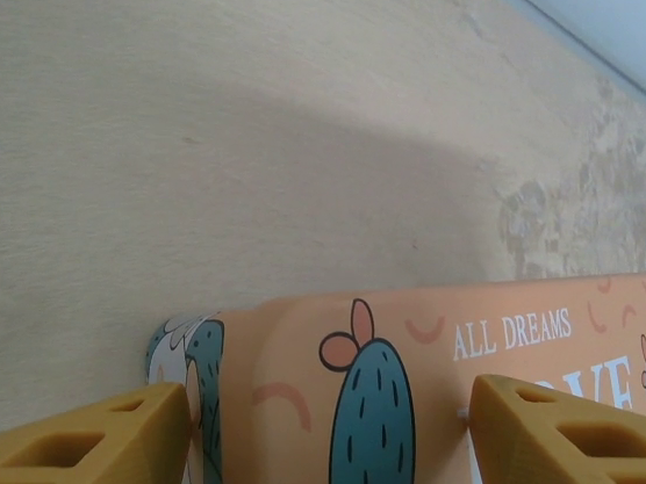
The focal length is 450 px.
depth reading for the box lid seen at <418, 362>: 3 inches
closer: the surface at <346, 447> or the surface at <83, 365>: The surface at <346, 447>
direct distance the box lid seen at <418, 362>–the surface at <249, 48>: 5 inches
more remote of the surface at <371, 30> and the surface at <644, 457>: The surface at <371, 30>
the surface at <268, 367> z-depth: 3 inches
